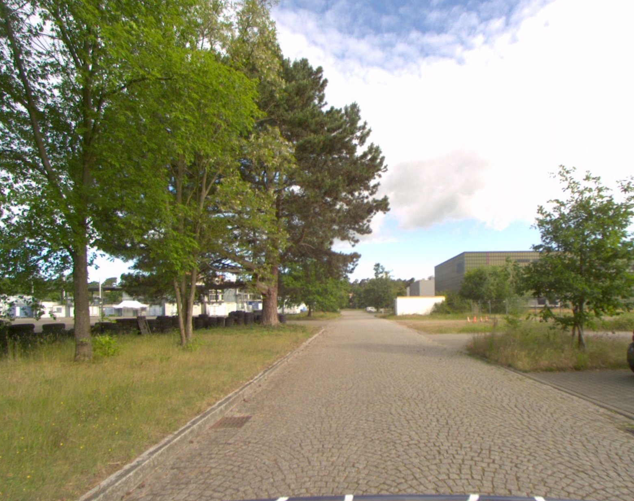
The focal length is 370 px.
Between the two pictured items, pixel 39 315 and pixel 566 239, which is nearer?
pixel 566 239

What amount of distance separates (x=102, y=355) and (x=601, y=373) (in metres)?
12.1

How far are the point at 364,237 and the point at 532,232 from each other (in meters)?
13.7

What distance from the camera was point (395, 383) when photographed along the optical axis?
25.0 feet

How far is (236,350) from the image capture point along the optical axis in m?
11.2

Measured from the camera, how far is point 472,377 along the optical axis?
329 inches

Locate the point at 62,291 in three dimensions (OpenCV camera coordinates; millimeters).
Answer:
(-6011, 1049, 9423)

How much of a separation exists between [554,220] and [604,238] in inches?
55.1

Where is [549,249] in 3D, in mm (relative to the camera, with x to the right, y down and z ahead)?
(6928, -40, 10517)

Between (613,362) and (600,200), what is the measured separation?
436 cm

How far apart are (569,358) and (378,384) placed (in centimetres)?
541

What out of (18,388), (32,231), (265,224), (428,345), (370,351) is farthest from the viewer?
(428,345)

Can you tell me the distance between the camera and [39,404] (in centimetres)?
558

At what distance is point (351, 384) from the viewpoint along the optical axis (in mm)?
7706

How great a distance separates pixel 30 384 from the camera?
703cm

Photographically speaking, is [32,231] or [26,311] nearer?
[32,231]

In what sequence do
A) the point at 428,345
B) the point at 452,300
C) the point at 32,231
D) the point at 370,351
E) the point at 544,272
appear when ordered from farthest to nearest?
1. the point at 452,300
2. the point at 428,345
3. the point at 370,351
4. the point at 544,272
5. the point at 32,231

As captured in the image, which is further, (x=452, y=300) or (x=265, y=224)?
(x=452, y=300)

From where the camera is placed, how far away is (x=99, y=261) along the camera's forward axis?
33.9ft

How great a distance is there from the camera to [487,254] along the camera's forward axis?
59.8 m

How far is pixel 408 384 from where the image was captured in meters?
7.53

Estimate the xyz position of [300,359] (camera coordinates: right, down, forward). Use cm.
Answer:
(-50, 369, 1215)

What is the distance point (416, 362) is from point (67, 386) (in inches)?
330
